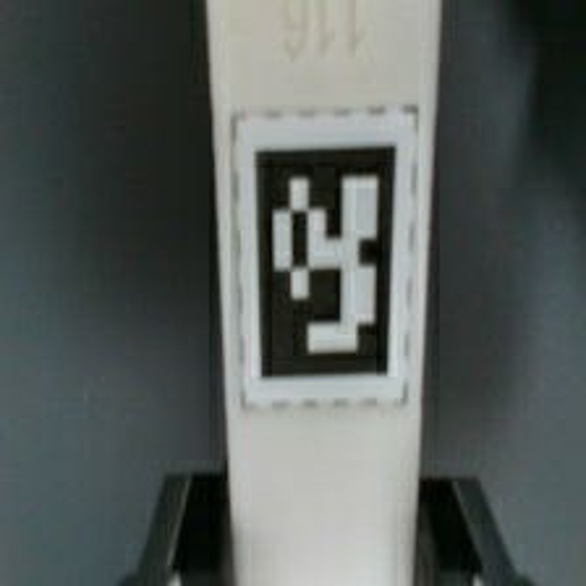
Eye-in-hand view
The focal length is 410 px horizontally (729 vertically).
In this image, the depth of point (566, 464) is roughly 104 mm.
From the look of it, point (27, 401) is 100 mm from the camera.
From the lens, point (498, 194) is about 92 mm away.
Point (53, 477) appears at a camera distance of 103 mm.
The camera sees point (51, 485) at a depth of 104 mm.
